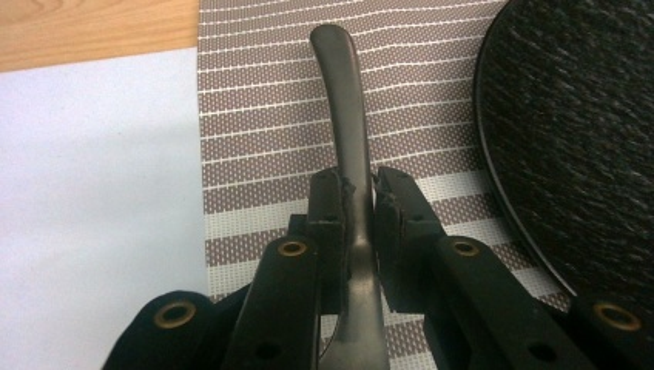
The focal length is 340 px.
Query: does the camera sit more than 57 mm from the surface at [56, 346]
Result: yes
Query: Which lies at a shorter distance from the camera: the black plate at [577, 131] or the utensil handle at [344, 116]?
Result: utensil handle
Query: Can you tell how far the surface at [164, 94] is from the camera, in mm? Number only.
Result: 166
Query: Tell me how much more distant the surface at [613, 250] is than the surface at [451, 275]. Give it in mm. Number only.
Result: 63
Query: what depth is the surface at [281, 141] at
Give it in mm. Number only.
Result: 157
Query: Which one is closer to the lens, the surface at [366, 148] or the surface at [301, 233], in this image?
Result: surface at [301, 233]
